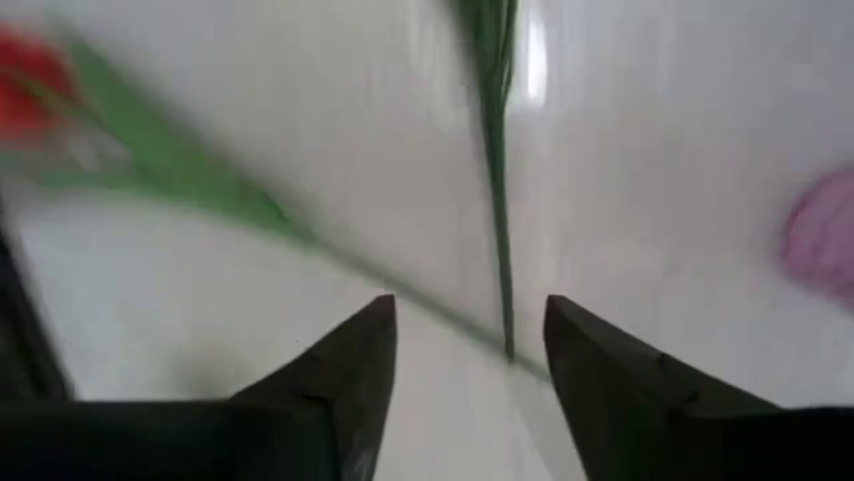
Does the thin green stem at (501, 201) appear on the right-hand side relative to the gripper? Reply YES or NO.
YES
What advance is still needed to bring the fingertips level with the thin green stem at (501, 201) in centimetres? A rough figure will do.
~9 cm
